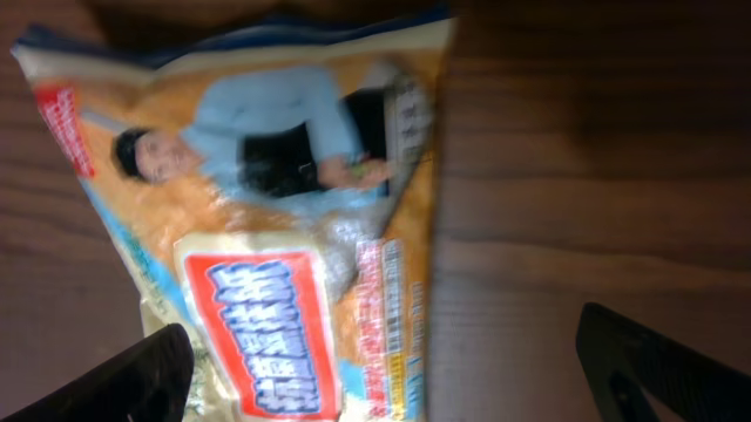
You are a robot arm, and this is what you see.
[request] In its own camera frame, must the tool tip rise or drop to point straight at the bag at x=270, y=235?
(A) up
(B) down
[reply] (A) up
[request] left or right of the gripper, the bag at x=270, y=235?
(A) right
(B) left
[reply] (B) left
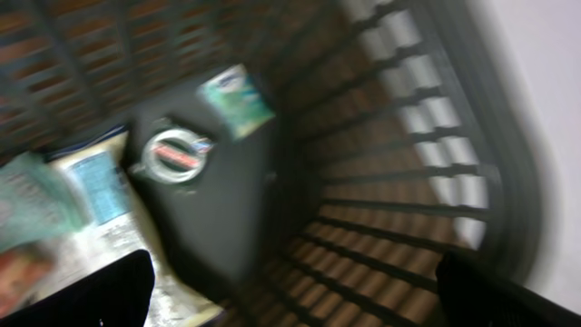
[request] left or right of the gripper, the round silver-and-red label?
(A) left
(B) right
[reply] (A) left
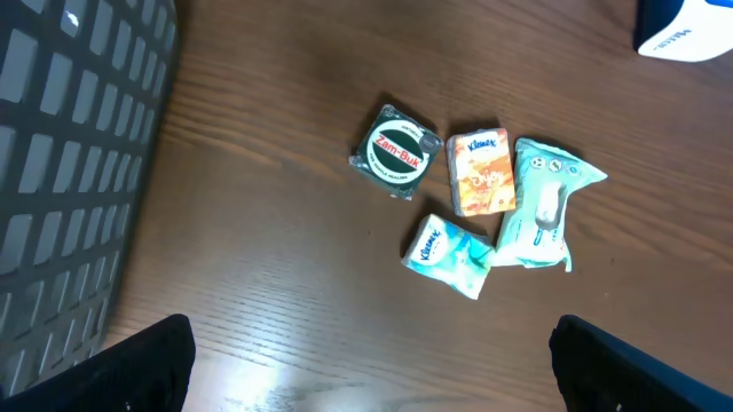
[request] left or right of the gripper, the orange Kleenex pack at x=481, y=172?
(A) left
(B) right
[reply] (B) right
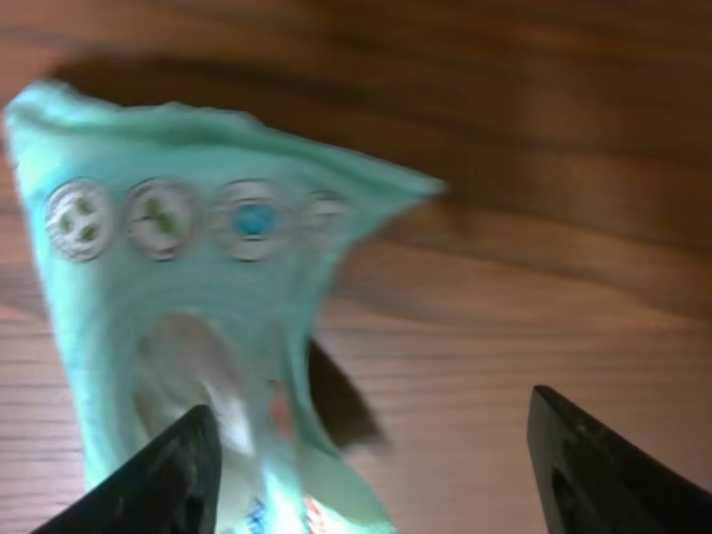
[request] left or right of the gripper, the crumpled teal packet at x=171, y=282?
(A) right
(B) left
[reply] (B) left
